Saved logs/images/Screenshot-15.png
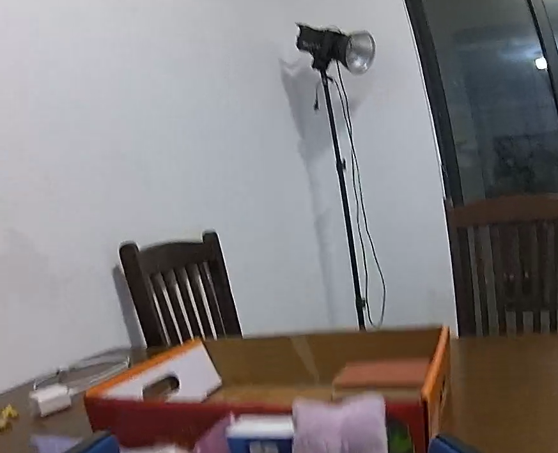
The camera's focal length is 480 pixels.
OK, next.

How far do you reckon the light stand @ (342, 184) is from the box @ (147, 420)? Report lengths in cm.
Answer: 163 centimetres
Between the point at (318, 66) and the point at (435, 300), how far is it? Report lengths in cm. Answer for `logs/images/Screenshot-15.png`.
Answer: 111 centimetres
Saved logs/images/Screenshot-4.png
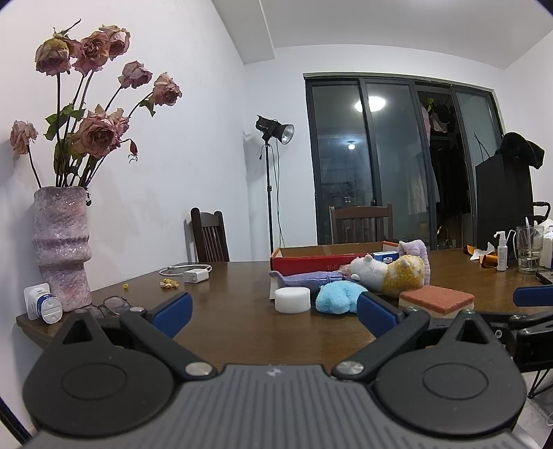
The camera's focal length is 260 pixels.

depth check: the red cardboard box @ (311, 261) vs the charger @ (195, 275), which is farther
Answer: the charger
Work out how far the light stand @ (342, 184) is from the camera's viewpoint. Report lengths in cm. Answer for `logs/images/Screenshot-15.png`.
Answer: 193 centimetres
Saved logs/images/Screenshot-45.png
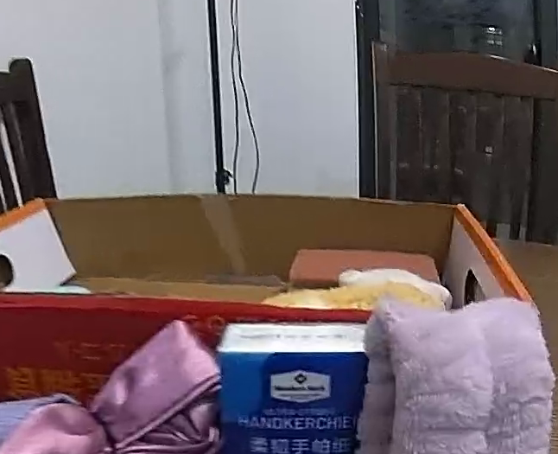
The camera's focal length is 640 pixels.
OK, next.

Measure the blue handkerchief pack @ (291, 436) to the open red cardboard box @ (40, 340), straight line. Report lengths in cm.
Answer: 13 centimetres
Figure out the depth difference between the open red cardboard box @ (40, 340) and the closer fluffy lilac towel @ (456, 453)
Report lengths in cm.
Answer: 11 centimetres
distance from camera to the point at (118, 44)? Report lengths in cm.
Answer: 169 centimetres
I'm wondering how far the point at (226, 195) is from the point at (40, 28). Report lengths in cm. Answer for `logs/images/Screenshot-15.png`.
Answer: 83 centimetres
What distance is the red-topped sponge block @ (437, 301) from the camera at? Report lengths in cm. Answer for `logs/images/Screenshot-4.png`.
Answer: 28 centimetres
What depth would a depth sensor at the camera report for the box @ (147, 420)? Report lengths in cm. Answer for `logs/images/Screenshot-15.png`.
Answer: 38 centimetres
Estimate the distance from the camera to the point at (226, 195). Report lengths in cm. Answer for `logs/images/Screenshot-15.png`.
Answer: 158 centimetres
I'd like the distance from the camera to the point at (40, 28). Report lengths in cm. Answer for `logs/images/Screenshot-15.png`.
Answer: 96 centimetres
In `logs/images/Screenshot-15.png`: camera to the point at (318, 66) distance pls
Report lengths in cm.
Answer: 189 centimetres
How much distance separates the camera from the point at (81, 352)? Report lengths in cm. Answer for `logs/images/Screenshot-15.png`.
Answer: 96 centimetres
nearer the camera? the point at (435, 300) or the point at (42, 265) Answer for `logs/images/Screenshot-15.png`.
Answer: the point at (42, 265)
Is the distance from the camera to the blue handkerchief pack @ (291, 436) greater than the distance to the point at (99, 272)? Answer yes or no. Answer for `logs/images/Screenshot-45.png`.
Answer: no
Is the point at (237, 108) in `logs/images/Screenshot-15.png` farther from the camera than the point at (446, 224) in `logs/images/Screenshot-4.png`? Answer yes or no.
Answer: no
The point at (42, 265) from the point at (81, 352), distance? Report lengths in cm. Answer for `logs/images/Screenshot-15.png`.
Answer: 21 centimetres
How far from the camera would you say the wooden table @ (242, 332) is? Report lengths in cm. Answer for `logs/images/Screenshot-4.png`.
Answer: 33 centimetres
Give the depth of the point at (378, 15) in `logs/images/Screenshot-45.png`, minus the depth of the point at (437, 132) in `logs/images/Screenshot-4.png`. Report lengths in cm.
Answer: -77 centimetres
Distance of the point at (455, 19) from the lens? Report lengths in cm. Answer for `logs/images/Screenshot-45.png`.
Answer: 195 centimetres
